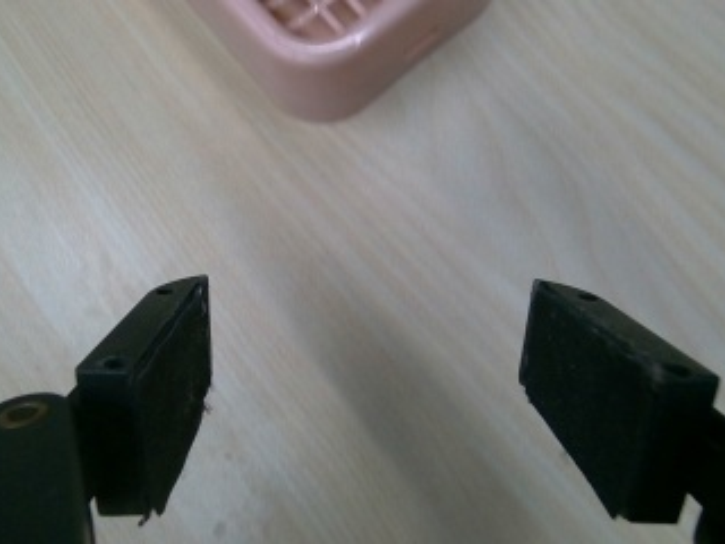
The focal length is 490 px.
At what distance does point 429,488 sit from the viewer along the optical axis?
0.149 meters

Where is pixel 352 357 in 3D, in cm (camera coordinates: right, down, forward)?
(-0.3, 2.6, 15.3)

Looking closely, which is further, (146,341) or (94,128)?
(94,128)

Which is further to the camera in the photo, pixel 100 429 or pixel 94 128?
pixel 94 128

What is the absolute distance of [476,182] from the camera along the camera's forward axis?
0.527 feet

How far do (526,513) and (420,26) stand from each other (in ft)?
0.478

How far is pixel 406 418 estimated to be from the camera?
151mm

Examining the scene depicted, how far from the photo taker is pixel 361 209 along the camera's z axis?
6.25 inches

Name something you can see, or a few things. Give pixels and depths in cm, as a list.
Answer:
- dish [338,57]: 13.0 cm

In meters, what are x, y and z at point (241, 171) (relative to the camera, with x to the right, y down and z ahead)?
(-0.040, -0.033, 0.159)

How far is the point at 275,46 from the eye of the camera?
130 mm

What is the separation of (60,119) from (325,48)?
0.325ft

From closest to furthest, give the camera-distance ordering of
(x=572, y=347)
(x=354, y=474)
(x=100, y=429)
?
(x=100, y=429)
(x=572, y=347)
(x=354, y=474)

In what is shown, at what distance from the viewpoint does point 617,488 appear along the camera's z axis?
7.5cm

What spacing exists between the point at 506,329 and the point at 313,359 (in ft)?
0.196

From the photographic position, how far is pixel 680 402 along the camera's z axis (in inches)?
2.65

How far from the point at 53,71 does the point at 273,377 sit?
0.429 feet

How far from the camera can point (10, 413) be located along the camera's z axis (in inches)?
2.34
